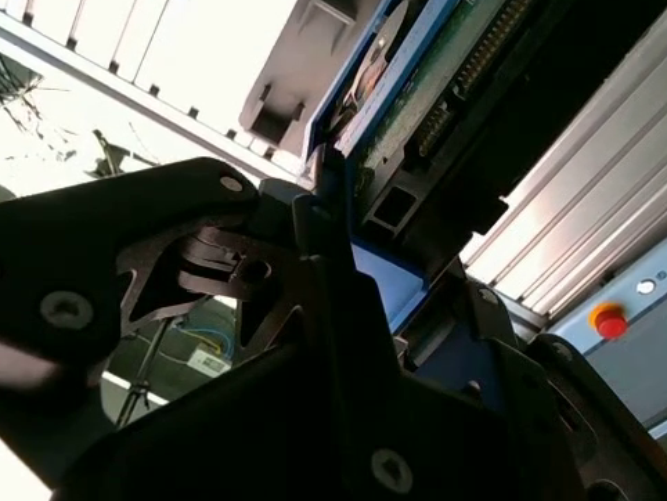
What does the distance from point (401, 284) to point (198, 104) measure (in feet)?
1.394

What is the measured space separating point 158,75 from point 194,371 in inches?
58.75

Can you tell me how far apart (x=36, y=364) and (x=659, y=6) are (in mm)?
119

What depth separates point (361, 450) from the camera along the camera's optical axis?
0.069 meters

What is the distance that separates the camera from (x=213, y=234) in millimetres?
105

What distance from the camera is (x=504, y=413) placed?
0.091m

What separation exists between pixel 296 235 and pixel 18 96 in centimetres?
154.5

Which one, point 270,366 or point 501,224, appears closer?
point 270,366

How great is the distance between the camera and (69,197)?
86 millimetres

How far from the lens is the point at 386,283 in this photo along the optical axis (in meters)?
0.130

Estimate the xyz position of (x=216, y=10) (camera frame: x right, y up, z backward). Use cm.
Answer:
(-9.9, 20.3, -45.7)

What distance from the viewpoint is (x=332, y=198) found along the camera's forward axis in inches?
4.95

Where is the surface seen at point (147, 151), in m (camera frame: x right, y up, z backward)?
(-0.496, 0.264, -1.448)

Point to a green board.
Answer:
[442,85]

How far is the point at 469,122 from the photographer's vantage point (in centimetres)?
11.6

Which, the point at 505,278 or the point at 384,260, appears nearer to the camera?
the point at 384,260

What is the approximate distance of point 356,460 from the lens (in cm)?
6.7

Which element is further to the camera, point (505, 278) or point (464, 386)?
point (505, 278)
